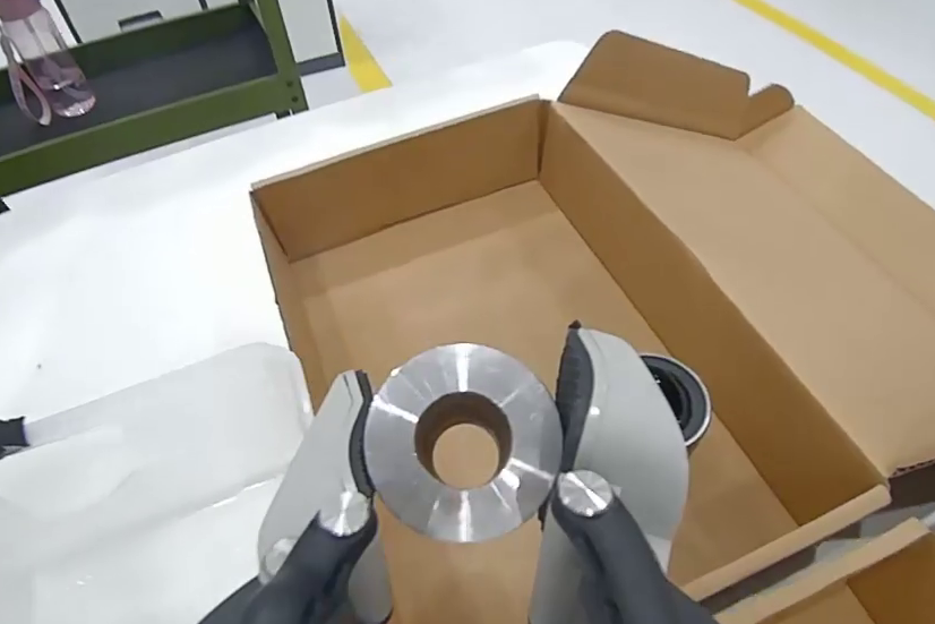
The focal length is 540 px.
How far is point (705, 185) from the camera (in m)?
0.364
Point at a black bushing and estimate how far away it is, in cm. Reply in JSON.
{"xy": [689, 392], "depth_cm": 23.9}
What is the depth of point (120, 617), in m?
0.275
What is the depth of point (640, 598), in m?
0.073
